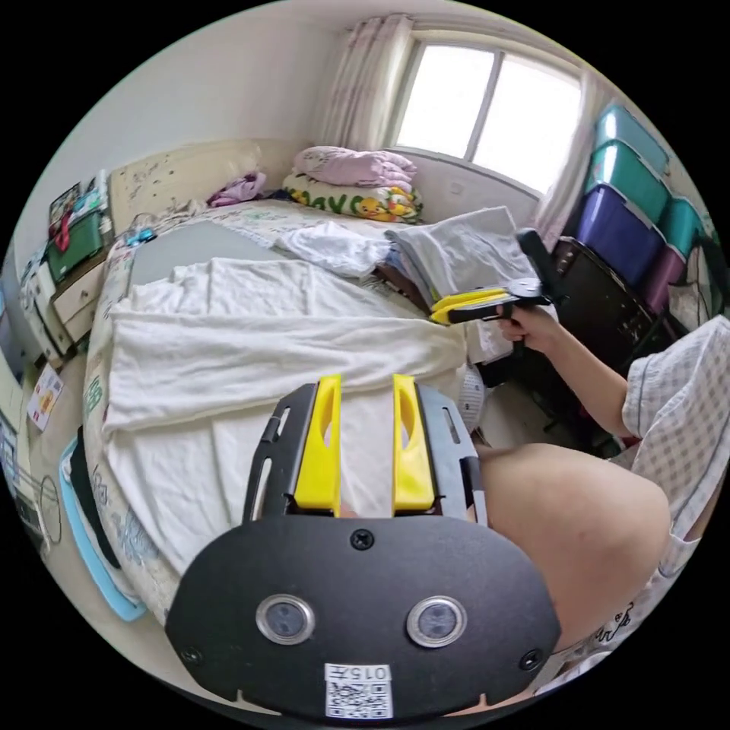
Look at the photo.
> does the camera sit more than 800 millimeters from pixel <494, 400>
yes
> Camera-to-pixel <350, 440> range? Answer in millimeters.
I'd estimate 246 millimeters.
> Between pixel <249, 435> and pixel <356, 367>, which is further from where the shot was taken?
That would be pixel <356, 367>.
> What depth would a depth sensor at the camera report for pixel <200, 280>? Answer in millimeters.
Estimated at 403 millimeters.
> Checking: how far is pixel <297, 413> from pixel <347, 275>? Answer in millimeters.
About 495 millimeters apart.
> Guess how far pixel <297, 413> is from the lens. Answer in millimeters.
Its depth is about 91 millimeters.
> what depth is pixel <347, 275> at
Answer in millimeters.
It's roughly 511 millimeters from the lens.
> Length of the straight line joining pixel <249, 435> and pixel <494, 400>? Answer in millimeters.
My estimate is 1252 millimeters.
